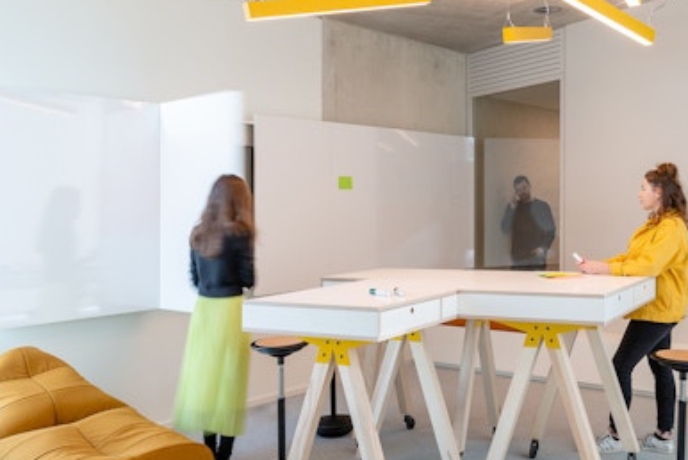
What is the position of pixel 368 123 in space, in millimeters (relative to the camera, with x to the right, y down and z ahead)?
(231, -963, 6423)

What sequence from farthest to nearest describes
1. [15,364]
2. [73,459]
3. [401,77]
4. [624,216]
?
[401,77], [624,216], [15,364], [73,459]

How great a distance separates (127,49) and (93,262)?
56.7 inches

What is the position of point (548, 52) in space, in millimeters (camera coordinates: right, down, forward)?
(1888, -1640, 6357)

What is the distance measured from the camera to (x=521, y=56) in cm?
662

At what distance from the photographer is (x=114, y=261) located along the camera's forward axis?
468cm

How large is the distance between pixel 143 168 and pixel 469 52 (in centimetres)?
381

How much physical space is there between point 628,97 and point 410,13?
6.36 ft

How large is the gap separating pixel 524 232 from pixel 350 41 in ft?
8.06

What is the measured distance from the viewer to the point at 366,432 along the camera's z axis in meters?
2.98

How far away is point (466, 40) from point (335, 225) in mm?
2362

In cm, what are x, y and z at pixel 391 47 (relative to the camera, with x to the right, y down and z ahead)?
(45, -171, 661)

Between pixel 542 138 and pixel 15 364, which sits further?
pixel 542 138

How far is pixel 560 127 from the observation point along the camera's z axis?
20.4 feet

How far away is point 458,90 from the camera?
7198 mm

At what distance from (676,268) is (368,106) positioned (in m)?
3.40

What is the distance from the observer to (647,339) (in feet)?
12.5

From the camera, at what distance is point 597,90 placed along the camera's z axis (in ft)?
19.2

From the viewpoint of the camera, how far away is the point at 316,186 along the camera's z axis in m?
5.66

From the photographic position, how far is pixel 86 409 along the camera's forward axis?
391 centimetres

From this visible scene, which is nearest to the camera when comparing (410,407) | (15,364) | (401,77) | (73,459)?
(73,459)

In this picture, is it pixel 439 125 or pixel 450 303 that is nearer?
pixel 450 303

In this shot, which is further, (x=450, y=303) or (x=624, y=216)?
(x=624, y=216)
